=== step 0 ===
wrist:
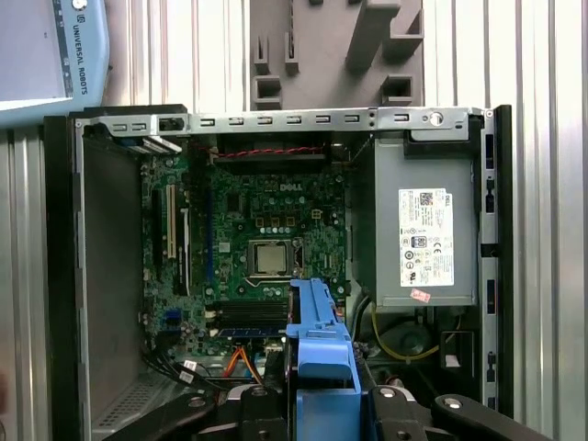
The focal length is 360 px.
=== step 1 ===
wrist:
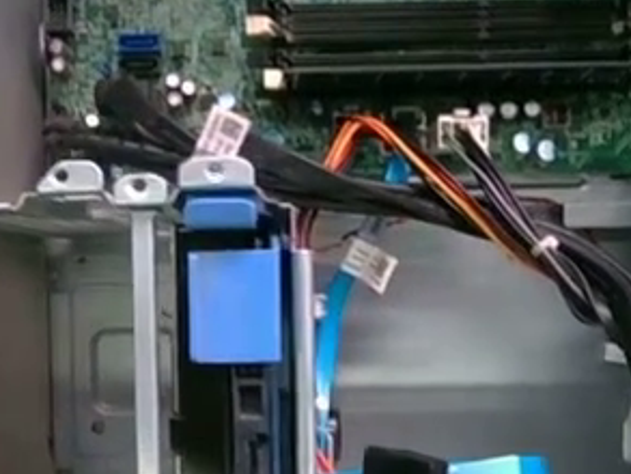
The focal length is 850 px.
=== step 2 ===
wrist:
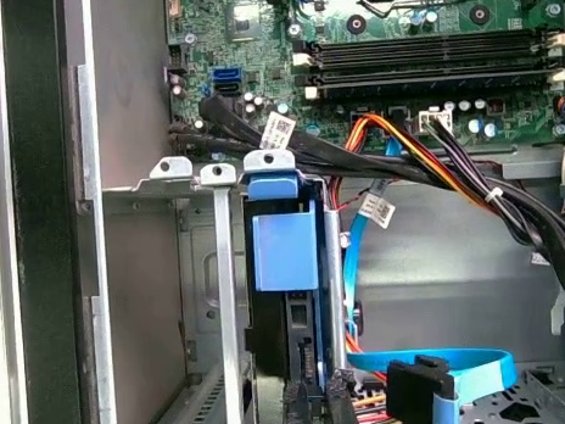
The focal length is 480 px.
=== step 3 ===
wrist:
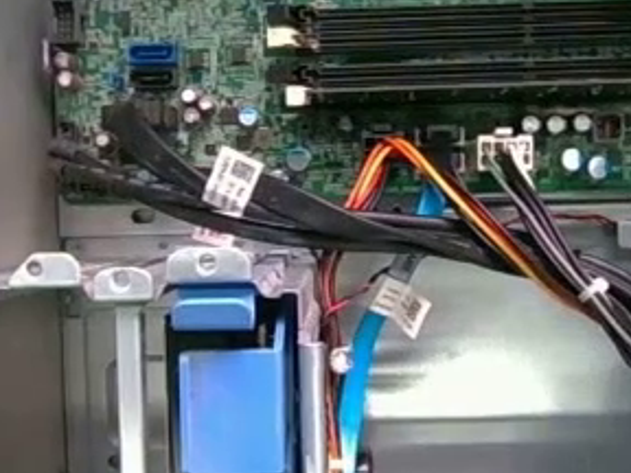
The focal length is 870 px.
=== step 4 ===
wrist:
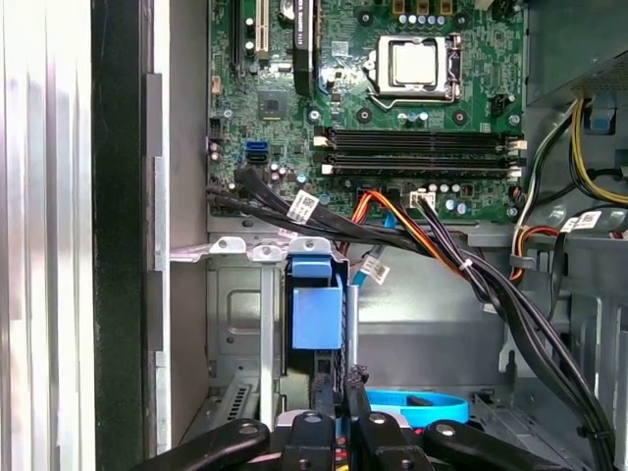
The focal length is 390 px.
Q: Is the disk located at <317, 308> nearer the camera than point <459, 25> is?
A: yep
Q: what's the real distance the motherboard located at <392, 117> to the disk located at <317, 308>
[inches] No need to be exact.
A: 8 inches
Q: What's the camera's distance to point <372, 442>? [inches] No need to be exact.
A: 4 inches
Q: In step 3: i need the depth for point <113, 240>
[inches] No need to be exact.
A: 13 inches
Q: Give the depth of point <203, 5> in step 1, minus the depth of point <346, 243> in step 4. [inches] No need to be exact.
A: 3 inches
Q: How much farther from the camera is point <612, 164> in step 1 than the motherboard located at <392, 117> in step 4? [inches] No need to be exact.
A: 2 inches
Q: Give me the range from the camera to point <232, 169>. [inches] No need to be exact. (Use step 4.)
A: 12 inches
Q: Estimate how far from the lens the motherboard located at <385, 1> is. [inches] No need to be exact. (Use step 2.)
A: 12 inches
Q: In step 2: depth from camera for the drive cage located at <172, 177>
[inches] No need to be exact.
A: 7 inches
